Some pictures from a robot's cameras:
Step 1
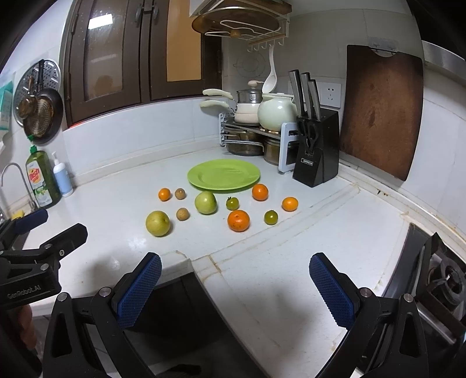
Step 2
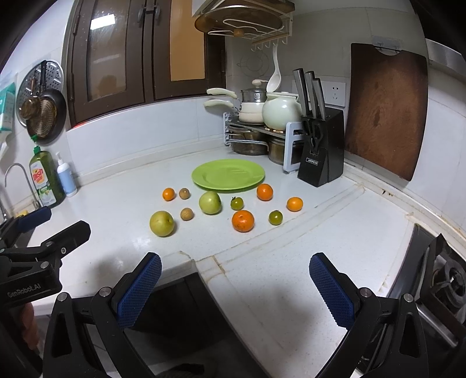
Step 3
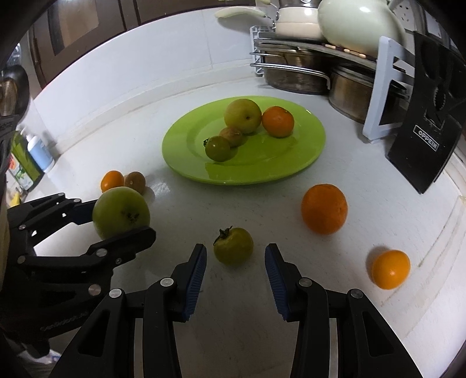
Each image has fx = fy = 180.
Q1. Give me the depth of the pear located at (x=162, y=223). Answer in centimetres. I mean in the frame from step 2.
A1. ~31.2 centimetres

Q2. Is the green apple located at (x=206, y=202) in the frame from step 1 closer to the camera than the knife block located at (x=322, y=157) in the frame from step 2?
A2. Yes

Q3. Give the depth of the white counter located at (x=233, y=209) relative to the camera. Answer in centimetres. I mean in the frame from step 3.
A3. ~16.7 centimetres

